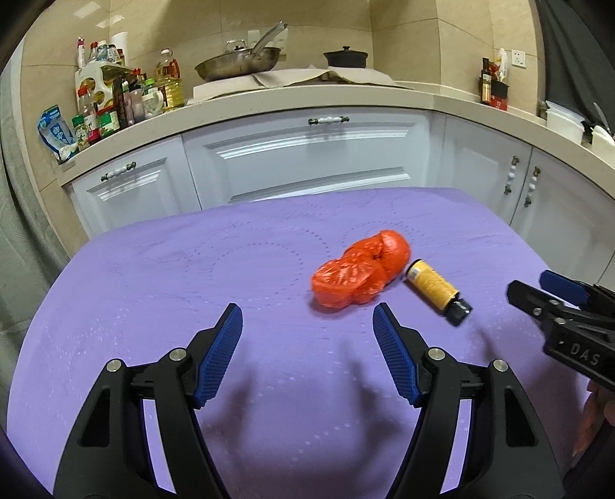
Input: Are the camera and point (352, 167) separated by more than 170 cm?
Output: no
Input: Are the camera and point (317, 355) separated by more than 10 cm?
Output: yes
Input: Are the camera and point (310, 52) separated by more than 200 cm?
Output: no
